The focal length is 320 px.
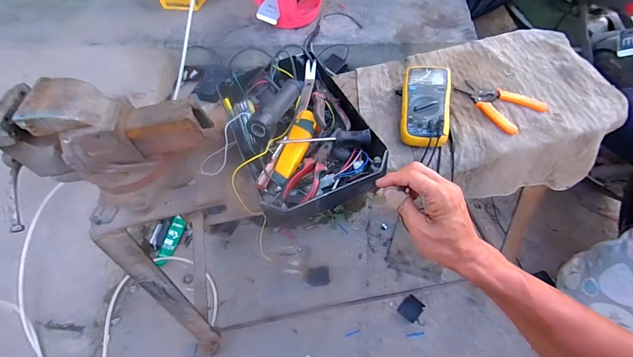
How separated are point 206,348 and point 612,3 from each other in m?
1.804

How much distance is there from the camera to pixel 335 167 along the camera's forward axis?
20.70 inches

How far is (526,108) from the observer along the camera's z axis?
0.577 m

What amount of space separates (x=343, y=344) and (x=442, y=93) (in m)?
0.860

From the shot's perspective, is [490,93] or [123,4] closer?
[490,93]

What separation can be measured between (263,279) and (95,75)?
3.602 ft

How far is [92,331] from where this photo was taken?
1.119 metres

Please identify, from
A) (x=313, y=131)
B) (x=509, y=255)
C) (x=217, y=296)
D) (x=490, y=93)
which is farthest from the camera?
(x=217, y=296)

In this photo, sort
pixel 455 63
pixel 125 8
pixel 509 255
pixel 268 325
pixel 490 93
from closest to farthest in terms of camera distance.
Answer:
pixel 490 93 → pixel 455 63 → pixel 509 255 → pixel 268 325 → pixel 125 8

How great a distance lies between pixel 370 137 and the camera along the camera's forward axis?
496mm

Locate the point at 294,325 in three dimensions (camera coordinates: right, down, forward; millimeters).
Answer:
(-77, 501, 1080)

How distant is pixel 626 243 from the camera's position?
73.2 centimetres

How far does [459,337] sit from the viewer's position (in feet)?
3.368

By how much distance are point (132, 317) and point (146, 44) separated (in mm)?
1146

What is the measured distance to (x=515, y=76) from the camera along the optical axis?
2.088ft

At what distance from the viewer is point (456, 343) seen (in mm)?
1020

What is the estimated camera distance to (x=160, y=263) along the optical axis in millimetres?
1231

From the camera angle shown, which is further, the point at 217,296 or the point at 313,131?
the point at 217,296

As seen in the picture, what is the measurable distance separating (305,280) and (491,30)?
1810 mm

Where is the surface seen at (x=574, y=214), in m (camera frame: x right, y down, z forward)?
(0.994, 0.140, 1.213)

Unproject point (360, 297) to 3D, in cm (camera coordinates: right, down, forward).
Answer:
(15.7, 42.2, 111.8)

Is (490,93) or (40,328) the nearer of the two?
(490,93)

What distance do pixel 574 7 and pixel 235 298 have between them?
5.985ft
